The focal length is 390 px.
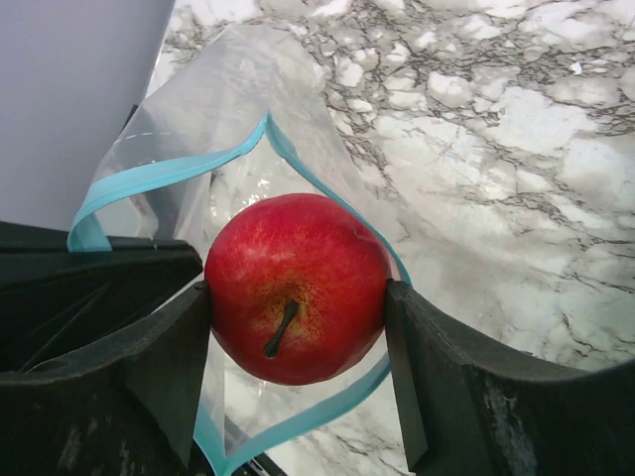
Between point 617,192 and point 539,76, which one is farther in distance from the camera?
point 539,76

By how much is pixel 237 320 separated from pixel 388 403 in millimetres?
225

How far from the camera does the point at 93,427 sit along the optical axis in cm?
6.3

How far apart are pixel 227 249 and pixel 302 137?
0.797ft

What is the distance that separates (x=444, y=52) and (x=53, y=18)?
1.474ft

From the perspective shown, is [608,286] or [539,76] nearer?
[608,286]

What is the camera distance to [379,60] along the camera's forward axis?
13.09 inches

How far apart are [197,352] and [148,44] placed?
0.565 m

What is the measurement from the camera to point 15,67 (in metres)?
0.442

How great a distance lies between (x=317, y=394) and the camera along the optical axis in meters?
0.347

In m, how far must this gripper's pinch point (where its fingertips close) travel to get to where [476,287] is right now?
0.179

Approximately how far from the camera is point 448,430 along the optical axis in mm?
76

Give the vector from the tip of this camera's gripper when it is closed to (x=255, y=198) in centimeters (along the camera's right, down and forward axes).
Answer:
(-6.1, -6.2, 24.9)

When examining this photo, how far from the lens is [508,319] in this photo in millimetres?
270

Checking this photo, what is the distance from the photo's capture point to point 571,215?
0.253 metres

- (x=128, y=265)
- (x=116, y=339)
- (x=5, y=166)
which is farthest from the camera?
(x=5, y=166)

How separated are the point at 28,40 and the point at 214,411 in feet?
1.531

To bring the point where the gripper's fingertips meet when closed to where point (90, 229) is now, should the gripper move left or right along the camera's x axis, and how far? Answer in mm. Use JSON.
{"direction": "left", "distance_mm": 75}

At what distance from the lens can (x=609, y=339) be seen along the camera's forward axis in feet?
0.784

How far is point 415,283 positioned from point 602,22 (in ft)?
0.702

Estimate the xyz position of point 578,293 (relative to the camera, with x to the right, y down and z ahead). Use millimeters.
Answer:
(167, 34, 249)

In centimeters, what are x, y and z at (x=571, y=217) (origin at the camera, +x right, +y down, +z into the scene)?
(16.5, -1.5, 25.3)

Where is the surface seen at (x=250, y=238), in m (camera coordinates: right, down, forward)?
(-0.024, -0.001, 0.132)

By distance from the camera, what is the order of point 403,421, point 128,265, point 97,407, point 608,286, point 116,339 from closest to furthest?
1. point 97,407
2. point 116,339
3. point 403,421
4. point 128,265
5. point 608,286

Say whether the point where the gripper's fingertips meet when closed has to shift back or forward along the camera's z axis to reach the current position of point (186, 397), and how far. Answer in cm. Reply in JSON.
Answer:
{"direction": "back", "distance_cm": 4.4}

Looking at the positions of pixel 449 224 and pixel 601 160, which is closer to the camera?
pixel 601 160

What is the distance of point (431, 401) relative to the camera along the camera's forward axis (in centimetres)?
8.9
